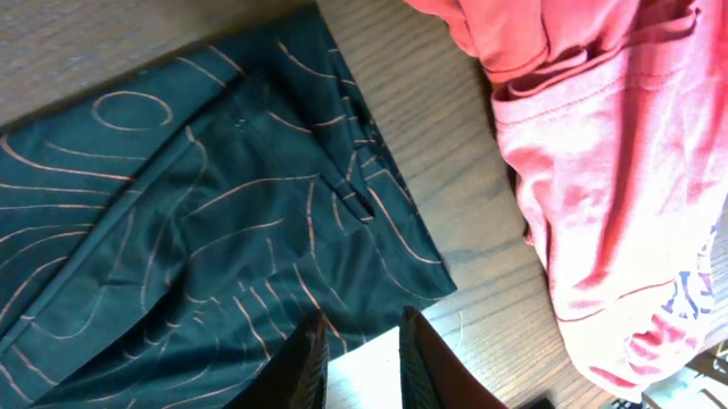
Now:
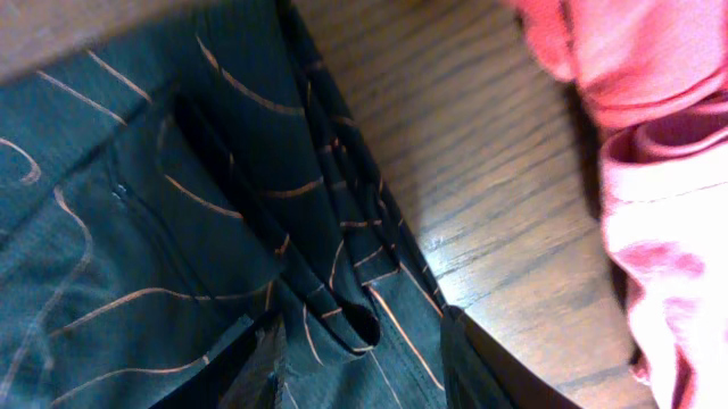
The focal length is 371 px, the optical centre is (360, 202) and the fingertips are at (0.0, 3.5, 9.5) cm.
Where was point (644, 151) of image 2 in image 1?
[511, 95]
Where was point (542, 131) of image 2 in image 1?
[462, 86]
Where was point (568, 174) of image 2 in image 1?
[478, 113]
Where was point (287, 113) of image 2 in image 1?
[326, 78]
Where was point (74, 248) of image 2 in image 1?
[196, 164]
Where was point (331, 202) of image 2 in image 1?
[348, 128]
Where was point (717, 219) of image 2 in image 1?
[553, 132]
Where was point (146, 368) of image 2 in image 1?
[253, 226]
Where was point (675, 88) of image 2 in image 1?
[522, 61]
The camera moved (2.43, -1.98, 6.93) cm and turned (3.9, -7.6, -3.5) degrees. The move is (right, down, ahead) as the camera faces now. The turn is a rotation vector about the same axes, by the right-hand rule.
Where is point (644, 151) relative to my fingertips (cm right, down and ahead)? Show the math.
Match in image 1: (511, 95)
Lens distortion: small
Without the rotation = (511, 95) rotated by (-3.9, 7.6, 3.5) degrees = (575, 127)
Disparity in x = 575 - 644 = -69 px
Pixels from centre = 575 - 360 = 215 px
Depth = (focal length * move right - pixels from centre * move ahead) / disparity = (371 * 2.43 - 215 * 6.93) / (-69) = (901.53 - 1489.95) / (-69) = -588.42 / (-69) = 8.5 cm
Right of the camera = (x - centre x) * depth / focal length = (644 - 360) * 8.5 / 371 = 6.5 cm
Down from the camera = (y - centre y) * depth / focal length = (151 - 202) * 8.5 / 371 = -1.2 cm
Offset = (right, down, depth) - fingertips = (6.5, -1.2, 8.5) - (0.0, 3.5, 9.5) = (6.5, -4.7, -1.0) cm
Between the fingers? no
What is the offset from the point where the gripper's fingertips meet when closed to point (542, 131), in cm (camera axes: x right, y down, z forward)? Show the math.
Match in image 1: (462, 86)
Lens distortion: small
Without the rotation = (462, 86) rotated by (-3.9, 7.6, 3.5) degrees = (521, 116)
Disparity in x = 521 - 542 = -21 px
Pixels from centre = 521 - 360 = 161 px
Depth = (focal length * move right - pixels from centre * move ahead) / disparity = (371 * 2.43 - 161 * 6.93) / (-21) = (901.53 - 1115.73) / (-21) = -214.2 / (-21) = 10.2 cm
Right of the camera = (x - centre x) * depth / focal length = (542 - 360) * 10.2 / 371 = 5.0 cm
Down from the camera = (y - centre y) * depth / focal length = (131 - 202) * 10.2 / 371 = -2.0 cm
Offset = (right, down, depth) - fingertips = (5.0, -2.0, 10.2) - (0.0, 3.5, 9.5) = (5.0, -5.5, 0.7) cm
Between the fingers? no
